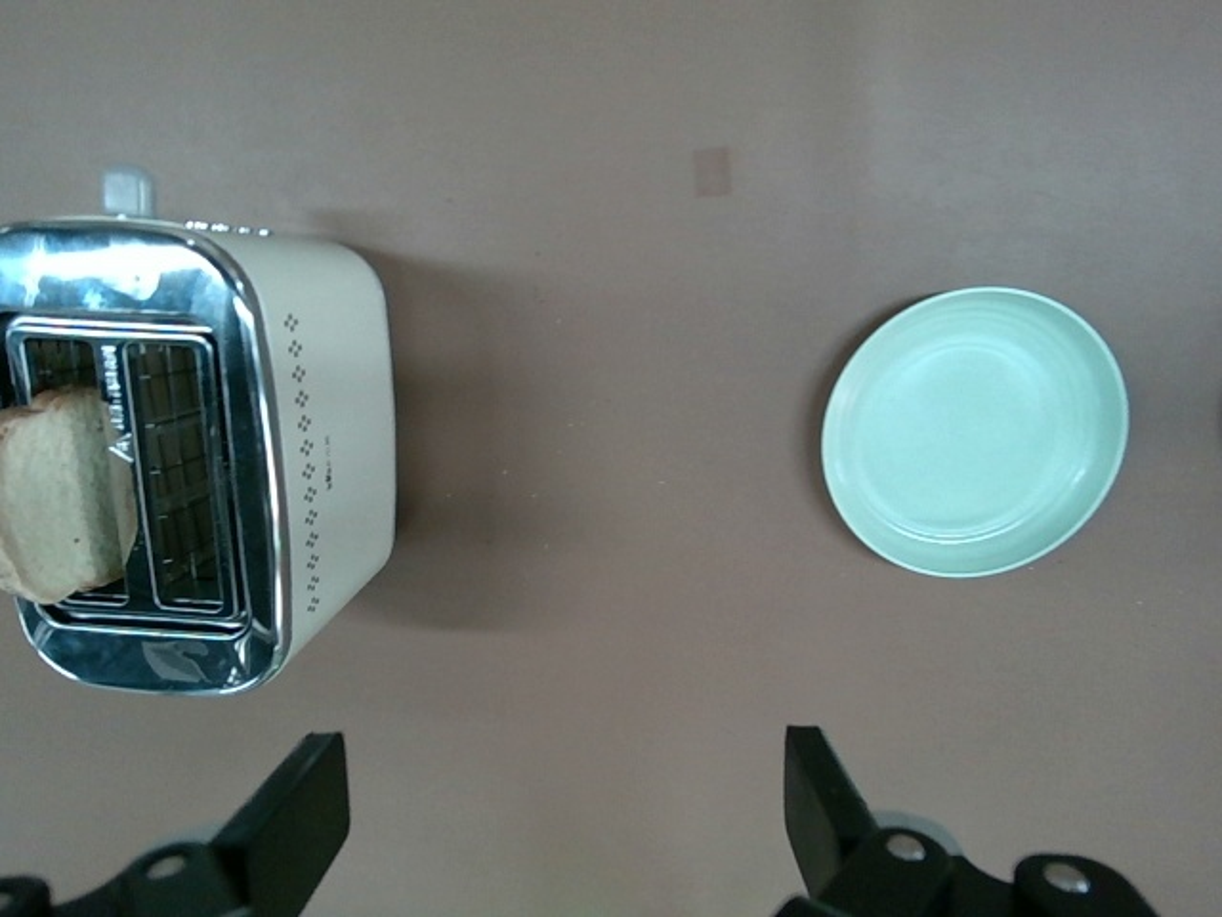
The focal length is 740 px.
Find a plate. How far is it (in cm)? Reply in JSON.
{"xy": [978, 415], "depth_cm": 50.2}
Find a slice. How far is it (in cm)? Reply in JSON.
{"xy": [65, 491], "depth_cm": 36.4}
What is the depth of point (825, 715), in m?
0.574
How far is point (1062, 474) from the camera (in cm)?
50.4
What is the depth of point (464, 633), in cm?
58.0
